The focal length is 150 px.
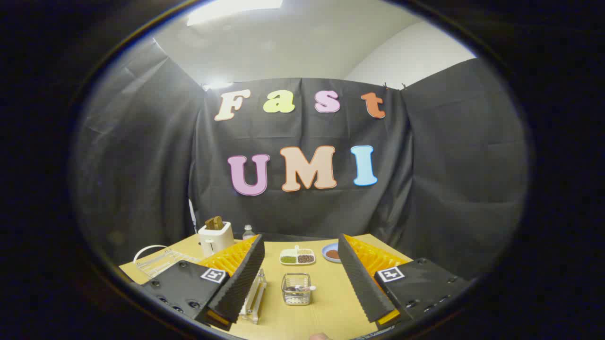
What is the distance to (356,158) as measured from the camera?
1.017 meters

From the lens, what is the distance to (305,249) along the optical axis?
707 mm

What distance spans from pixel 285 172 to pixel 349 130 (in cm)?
57.5

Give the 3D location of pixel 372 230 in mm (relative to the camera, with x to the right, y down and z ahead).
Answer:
(475, 441, 952)

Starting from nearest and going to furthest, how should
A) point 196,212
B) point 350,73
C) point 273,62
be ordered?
point 196,212 < point 273,62 < point 350,73

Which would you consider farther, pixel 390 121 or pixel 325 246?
pixel 390 121

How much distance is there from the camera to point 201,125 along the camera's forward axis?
986mm

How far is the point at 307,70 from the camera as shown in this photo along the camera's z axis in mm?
1958

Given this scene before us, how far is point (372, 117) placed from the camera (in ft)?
3.504

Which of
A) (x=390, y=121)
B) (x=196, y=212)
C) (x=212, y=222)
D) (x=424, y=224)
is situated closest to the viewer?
(x=212, y=222)

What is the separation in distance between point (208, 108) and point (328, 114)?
1.008 m

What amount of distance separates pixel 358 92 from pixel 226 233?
1.477 m

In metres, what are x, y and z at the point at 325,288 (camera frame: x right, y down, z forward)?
(0.070, 0.435, 0.383)

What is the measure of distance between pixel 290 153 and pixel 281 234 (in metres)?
0.621

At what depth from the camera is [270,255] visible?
641 millimetres

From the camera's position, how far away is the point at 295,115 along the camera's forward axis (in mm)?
1050

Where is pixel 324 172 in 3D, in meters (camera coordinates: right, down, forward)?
(0.132, -0.029, 1.001)

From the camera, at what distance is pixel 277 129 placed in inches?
40.66

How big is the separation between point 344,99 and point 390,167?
70.3 centimetres

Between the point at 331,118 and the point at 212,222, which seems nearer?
the point at 212,222

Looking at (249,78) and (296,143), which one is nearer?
(296,143)

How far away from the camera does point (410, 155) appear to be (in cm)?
99.0

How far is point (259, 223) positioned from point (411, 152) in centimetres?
126.9
